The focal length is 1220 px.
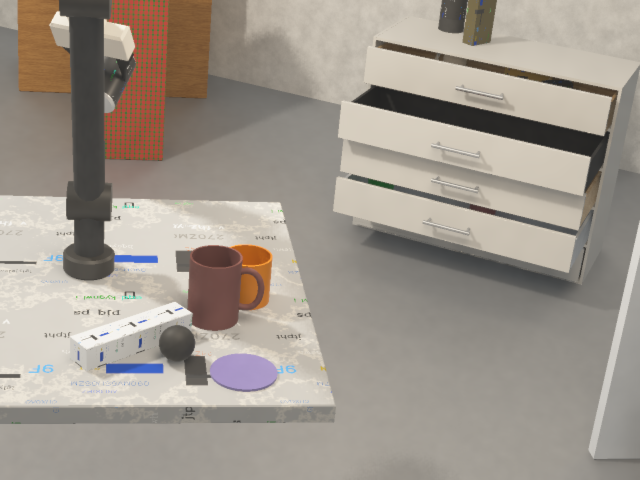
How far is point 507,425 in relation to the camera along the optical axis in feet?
9.253

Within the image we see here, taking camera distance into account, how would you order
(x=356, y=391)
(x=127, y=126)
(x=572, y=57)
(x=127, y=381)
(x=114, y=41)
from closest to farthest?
1. (x=127, y=381)
2. (x=114, y=41)
3. (x=356, y=391)
4. (x=572, y=57)
5. (x=127, y=126)

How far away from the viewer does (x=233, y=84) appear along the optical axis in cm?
484.6

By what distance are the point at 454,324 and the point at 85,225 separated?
150.1 cm

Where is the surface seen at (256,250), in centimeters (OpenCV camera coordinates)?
(-10.2, 1.7, 196.5)

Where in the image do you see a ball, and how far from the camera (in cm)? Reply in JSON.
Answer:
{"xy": [177, 343], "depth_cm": 174.3}

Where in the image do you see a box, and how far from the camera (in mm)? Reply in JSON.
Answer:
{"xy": [126, 336], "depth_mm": 1755}

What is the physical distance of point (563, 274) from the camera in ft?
11.528

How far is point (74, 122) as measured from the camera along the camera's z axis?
1829 mm

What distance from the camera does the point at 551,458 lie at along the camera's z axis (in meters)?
2.717

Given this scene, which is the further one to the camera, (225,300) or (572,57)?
(572,57)

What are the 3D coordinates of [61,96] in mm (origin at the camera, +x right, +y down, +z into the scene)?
(-961, -534, 4540)

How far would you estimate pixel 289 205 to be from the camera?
383.3 centimetres

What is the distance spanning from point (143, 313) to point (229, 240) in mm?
368

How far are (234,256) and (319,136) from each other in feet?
8.404

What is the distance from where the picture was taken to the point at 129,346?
5.797 feet

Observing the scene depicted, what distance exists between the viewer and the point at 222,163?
409.4cm

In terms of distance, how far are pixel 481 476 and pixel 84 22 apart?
1.408m

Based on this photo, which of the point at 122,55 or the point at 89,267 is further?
the point at 122,55
